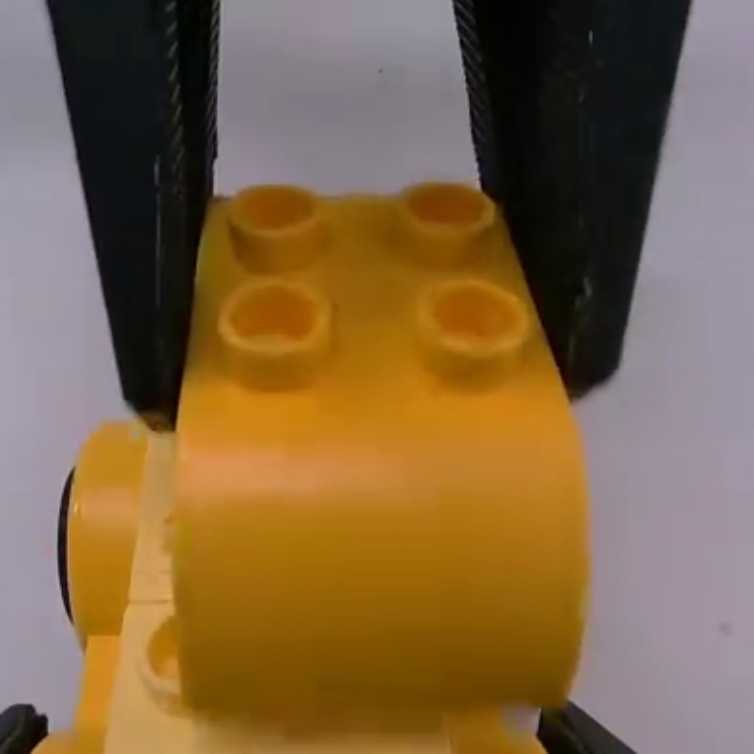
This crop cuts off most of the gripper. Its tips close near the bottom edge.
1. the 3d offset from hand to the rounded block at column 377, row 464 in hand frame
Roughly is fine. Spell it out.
Right six millimetres, up forty-seven millimetres and back seventeen millimetres.
